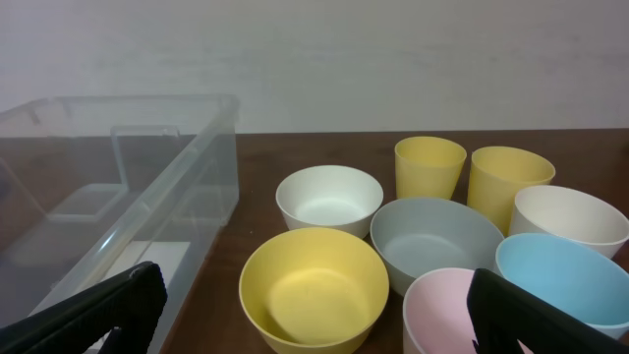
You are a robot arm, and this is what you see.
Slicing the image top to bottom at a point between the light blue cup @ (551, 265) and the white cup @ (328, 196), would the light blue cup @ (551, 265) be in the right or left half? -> right
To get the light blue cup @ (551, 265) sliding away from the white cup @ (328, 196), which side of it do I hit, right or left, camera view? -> left
